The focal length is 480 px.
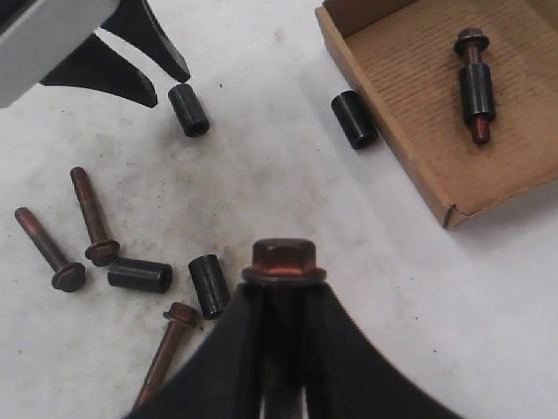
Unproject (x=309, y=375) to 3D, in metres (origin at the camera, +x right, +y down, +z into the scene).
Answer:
(0.006, 0.035, 0.105)

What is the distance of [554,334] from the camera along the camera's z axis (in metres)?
0.25

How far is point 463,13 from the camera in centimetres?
31.9

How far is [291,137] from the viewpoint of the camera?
318mm

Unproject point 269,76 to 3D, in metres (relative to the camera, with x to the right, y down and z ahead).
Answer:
(-0.007, -0.093, 0.336)

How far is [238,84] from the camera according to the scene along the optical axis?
1.110 feet

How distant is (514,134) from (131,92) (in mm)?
226

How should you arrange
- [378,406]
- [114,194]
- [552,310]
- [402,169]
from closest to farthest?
[378,406], [552,310], [402,169], [114,194]

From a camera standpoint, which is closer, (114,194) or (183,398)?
(183,398)

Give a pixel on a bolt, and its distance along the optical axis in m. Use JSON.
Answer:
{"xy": [284, 261], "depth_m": 0.112}

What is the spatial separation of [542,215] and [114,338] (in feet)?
0.85

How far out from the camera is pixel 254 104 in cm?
33.1

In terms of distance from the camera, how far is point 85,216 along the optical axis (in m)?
0.32

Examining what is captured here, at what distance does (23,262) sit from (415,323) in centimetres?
25.1

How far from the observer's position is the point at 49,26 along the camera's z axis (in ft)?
0.50

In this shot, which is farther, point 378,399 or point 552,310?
point 552,310

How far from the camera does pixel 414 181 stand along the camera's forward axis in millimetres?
284

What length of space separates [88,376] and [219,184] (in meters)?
0.14

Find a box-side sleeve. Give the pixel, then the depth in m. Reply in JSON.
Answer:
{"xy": [353, 120], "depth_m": 0.296}
